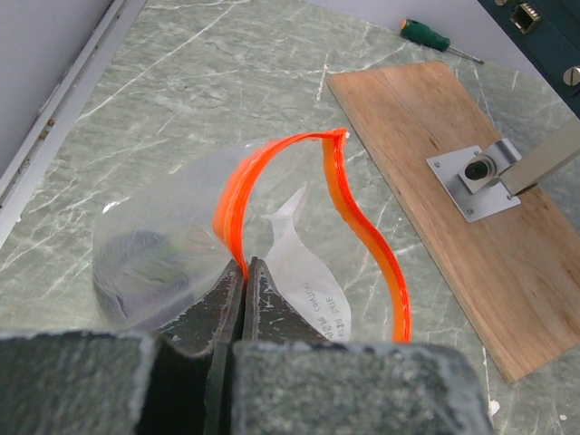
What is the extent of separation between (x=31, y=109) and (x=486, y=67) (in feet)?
2.315

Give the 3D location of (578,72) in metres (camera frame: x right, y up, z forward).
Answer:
(0.158, 0.080, 0.224)

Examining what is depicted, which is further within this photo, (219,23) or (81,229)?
(219,23)

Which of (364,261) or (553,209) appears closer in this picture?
(364,261)

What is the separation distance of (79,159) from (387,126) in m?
0.390

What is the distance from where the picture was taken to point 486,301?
17.68 inches

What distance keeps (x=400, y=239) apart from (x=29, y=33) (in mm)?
481

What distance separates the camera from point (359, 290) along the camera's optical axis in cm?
42.8

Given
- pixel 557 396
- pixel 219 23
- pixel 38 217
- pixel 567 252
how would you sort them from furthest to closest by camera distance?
pixel 219 23 > pixel 567 252 > pixel 557 396 > pixel 38 217

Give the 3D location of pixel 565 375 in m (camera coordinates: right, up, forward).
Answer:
(0.301, -0.174, 0.443)

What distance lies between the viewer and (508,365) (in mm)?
417

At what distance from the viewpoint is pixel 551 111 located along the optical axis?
682mm

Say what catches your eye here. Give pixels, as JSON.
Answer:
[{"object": "zipper", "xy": [357, 220]}]

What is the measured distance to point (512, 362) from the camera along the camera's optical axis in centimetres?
41.9

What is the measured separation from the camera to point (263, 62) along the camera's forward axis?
561 mm

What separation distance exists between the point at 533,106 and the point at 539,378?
454 millimetres

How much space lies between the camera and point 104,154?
425 mm

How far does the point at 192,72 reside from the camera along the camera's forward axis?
517 mm
